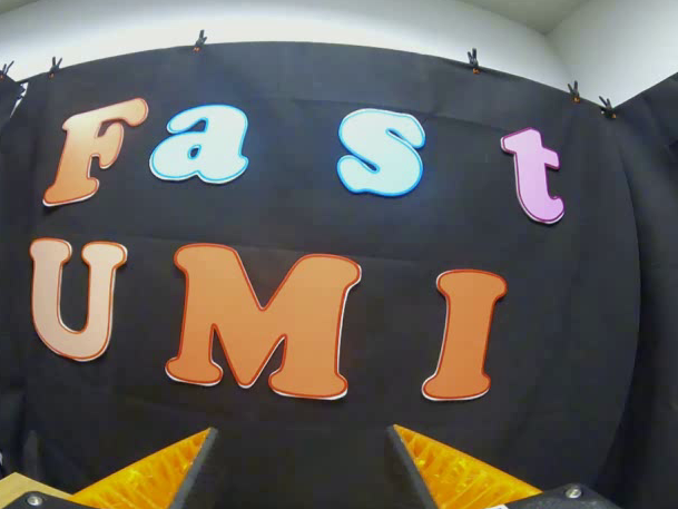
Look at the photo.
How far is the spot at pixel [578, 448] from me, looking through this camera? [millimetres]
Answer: Roughly 649 mm
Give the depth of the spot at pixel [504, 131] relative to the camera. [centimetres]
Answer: Roughly 85.7 cm
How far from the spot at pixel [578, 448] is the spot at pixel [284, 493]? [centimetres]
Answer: Roughly 73.3 cm
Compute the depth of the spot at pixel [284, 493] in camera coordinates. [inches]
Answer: Roughly 23.1 in
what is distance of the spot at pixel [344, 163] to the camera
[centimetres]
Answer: Roughly 78.3 cm
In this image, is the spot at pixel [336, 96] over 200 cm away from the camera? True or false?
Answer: False
